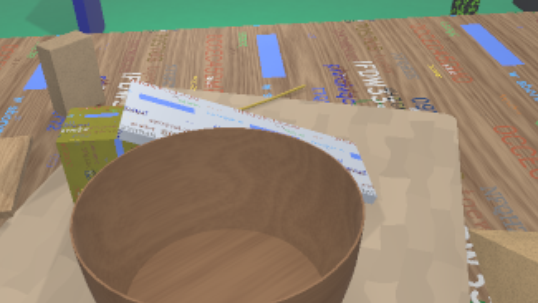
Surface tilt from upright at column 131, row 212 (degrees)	10°
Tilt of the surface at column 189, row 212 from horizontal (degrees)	72°
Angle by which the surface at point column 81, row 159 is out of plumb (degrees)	0°
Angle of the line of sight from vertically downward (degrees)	57°
